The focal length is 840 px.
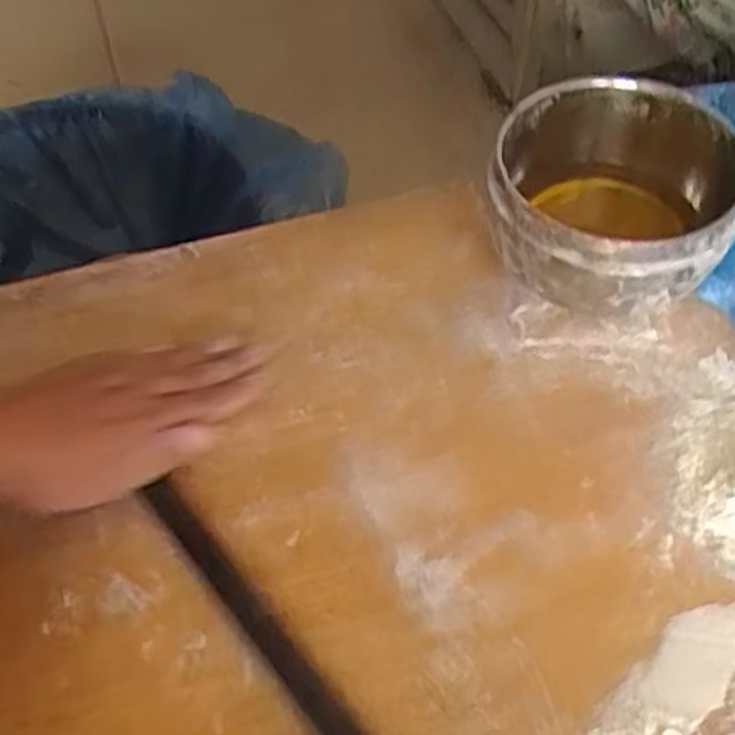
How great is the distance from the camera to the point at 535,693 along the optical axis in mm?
421

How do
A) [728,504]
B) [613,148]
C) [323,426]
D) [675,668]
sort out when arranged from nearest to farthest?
[675,668]
[728,504]
[323,426]
[613,148]

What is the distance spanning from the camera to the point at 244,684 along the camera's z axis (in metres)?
0.432

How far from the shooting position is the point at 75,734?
42.1cm

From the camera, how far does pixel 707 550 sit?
0.464m

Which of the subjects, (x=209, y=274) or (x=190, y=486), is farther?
(x=209, y=274)

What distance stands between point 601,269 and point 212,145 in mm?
528

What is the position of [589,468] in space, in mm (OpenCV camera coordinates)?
(131, 60, 494)

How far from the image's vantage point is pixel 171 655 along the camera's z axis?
0.442m

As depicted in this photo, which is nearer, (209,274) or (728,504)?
(728,504)

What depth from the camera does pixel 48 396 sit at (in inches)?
18.22

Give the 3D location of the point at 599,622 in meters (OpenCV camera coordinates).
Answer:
(0.124, 0.135, 0.441)

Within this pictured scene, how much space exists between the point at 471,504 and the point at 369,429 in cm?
8.0

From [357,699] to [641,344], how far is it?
290mm

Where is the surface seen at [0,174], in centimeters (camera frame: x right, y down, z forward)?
(-41.2, -21.7, 95.1)

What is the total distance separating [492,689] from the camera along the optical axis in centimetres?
42.3

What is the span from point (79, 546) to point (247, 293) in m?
0.209

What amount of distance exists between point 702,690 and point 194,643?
0.865 ft

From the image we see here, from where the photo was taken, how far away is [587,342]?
551 mm

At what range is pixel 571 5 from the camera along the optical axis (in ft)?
2.829

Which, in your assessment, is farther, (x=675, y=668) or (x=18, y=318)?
(x=18, y=318)

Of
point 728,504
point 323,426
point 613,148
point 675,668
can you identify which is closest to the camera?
point 675,668

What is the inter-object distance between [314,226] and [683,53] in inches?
18.37
